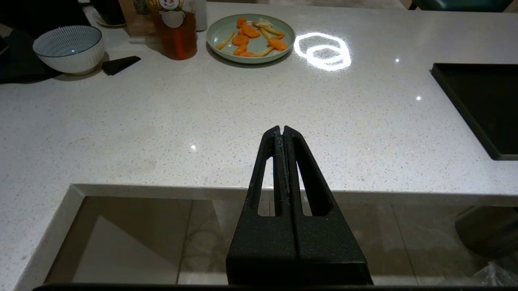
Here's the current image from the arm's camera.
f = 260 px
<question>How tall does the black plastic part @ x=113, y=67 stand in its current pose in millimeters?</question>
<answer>It's 17 mm tall.</answer>
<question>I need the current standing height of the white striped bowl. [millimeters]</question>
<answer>Its top is 58 mm up.</answer>
